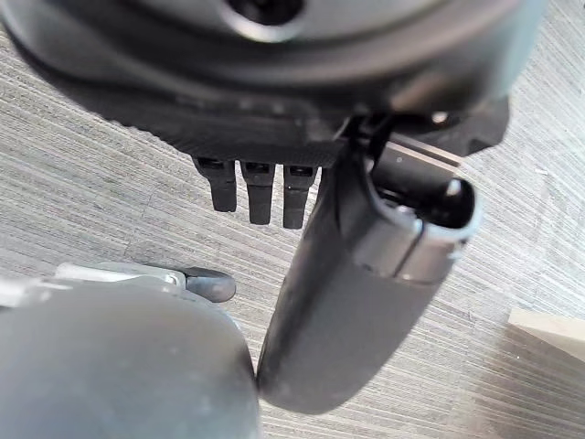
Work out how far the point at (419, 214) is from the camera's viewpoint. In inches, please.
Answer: Around 2.6 in
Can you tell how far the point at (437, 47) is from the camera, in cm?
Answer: Around 4.2 cm
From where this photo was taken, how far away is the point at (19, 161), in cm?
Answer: Around 52.5 cm
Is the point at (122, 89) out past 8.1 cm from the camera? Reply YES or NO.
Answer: NO
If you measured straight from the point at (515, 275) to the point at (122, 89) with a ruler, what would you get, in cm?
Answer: Around 117.6 cm
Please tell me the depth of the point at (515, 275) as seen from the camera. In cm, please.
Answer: Around 94.1 cm
